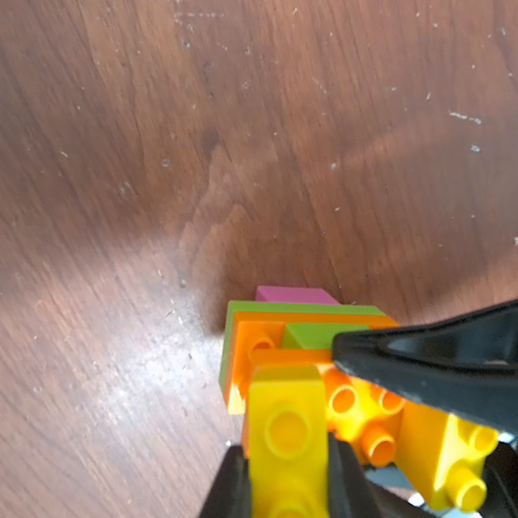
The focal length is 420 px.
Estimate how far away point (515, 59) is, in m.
0.200
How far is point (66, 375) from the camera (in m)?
0.160
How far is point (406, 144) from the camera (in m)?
0.190
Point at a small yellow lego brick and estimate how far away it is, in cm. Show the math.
Pixel: (284, 398)
Opposite edges: (248, 464), (327, 461)
Size in pixels = sqrt((327 - 248)^2 + (464 - 461)^2) = 79 px
Real size ≈ 1.5 cm
Distance from the camera = focal length * real size / size in pixels = 420 * 1.5 / 79 = 8.0 cm
